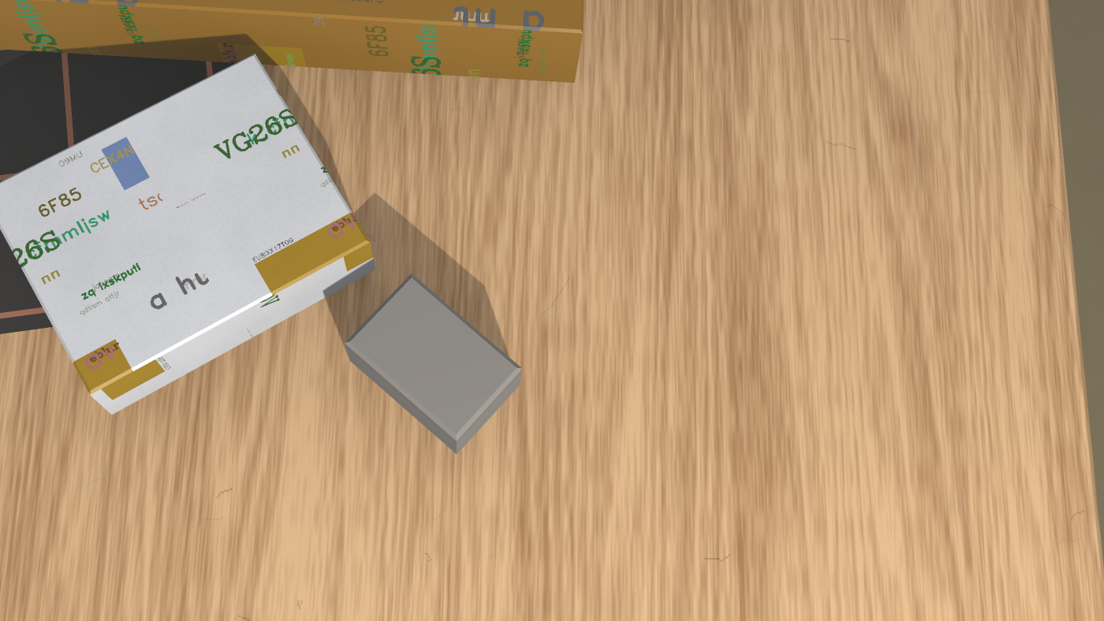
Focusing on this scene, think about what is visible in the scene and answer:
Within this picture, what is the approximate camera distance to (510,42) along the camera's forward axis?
42.6 cm

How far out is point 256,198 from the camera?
406 millimetres

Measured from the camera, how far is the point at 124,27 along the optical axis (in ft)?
1.398

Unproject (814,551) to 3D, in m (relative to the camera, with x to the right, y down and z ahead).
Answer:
(0.077, 0.071, 0.413)

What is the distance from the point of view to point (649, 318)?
43.1cm

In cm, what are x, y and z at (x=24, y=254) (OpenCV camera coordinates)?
(-14.9, -1.6, 39.7)

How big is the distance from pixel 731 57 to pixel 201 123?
170mm

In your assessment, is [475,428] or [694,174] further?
[694,174]

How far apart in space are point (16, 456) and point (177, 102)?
113 millimetres

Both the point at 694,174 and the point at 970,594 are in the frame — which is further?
the point at 694,174

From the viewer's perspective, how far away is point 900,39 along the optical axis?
1.523 feet

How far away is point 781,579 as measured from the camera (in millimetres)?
410

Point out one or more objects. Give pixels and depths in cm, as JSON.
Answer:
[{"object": "block", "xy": [434, 363], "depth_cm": 40.0}]

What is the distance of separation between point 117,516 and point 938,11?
306 mm

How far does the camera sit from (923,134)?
0.455 m

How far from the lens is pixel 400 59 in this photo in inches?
17.31
